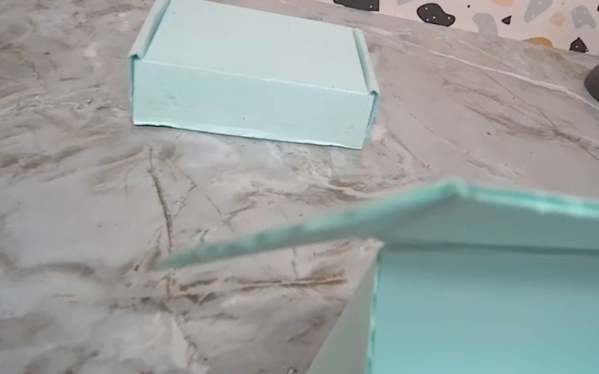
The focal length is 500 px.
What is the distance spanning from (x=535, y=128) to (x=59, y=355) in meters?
0.369

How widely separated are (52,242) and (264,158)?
121mm

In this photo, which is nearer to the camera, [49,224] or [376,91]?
[49,224]

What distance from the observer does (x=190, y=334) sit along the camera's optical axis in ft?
0.744

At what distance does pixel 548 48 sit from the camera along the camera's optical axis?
56.9 cm

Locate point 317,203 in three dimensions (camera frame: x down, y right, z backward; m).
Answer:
(0.009, 0.012, -0.298)

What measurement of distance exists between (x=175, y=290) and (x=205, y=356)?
0.034 m

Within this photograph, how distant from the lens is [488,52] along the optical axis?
0.522 metres

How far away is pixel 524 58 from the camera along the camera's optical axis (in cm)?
52.6

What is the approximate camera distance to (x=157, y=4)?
362mm

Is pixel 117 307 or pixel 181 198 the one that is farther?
pixel 181 198

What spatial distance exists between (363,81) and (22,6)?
0.283 m

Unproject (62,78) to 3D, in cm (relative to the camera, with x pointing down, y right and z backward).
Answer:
(-6.8, -15.4, -35.1)

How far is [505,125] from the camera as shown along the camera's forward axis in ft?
1.329

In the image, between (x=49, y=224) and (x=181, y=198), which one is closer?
(x=49, y=224)

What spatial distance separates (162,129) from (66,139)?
5.2 cm

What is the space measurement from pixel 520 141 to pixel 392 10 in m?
0.264

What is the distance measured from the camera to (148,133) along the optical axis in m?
0.322

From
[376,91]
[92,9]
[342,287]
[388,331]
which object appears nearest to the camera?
[388,331]

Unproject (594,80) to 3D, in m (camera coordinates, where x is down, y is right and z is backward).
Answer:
(-0.101, 0.307, -0.482)

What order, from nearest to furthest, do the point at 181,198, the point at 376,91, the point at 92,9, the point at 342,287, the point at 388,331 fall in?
1. the point at 388,331
2. the point at 342,287
3. the point at 181,198
4. the point at 376,91
5. the point at 92,9

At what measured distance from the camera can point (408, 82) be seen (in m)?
0.432

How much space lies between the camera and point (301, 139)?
13.32 inches
